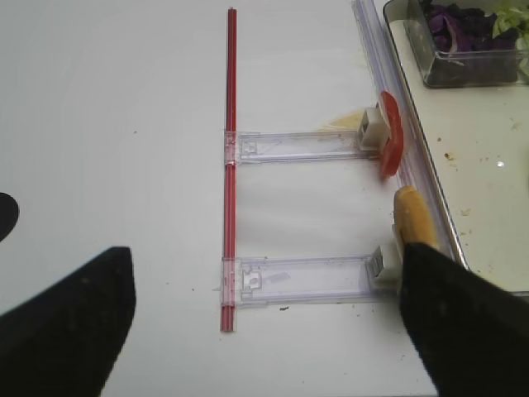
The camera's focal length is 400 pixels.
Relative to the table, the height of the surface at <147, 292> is 0.0 inches.
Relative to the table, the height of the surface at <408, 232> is 3.0 inches.
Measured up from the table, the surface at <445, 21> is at 1.2 inches.
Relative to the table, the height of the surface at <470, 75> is 0.7 inches.
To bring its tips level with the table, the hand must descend 8.2 inches.
